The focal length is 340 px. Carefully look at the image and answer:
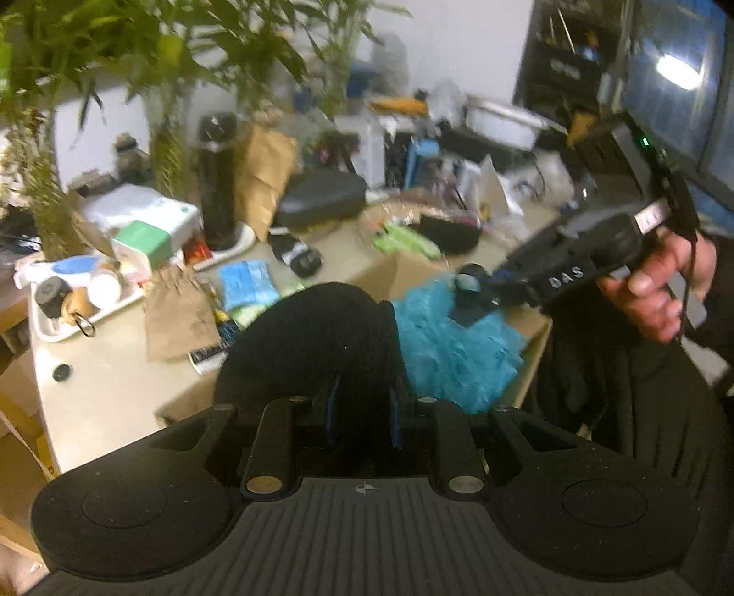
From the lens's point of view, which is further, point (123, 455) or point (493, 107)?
point (493, 107)

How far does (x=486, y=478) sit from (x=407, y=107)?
104.5 centimetres

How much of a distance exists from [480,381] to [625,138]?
198 mm

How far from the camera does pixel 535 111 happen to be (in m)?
1.078

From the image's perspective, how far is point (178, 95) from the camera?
17.29 inches

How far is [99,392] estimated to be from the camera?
12.54 inches

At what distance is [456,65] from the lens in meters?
1.156

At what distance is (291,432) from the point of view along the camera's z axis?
0.265 ft

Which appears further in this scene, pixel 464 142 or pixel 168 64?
pixel 464 142

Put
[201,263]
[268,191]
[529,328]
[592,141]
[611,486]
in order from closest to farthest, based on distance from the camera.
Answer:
1. [611,486]
2. [592,141]
3. [529,328]
4. [201,263]
5. [268,191]

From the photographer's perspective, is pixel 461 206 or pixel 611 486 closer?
pixel 611 486

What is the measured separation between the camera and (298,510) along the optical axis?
0.052 meters

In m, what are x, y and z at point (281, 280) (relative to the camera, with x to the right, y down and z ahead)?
(-0.132, -0.040, 0.533)

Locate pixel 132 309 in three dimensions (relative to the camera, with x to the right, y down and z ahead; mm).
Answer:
(-349, 6, 427)

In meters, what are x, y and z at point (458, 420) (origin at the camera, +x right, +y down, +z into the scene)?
(0.025, 0.030, 0.084)

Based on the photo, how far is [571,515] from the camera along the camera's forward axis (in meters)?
0.045

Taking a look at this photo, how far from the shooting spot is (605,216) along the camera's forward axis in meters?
0.188

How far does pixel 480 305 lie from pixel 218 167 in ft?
1.472

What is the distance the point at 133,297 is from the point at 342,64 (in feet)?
2.408

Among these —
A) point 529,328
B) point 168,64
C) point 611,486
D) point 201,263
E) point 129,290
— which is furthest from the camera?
point 201,263

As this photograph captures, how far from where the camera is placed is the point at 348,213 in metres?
0.676

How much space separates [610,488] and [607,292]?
0.741 ft

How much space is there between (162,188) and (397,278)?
1.651 feet
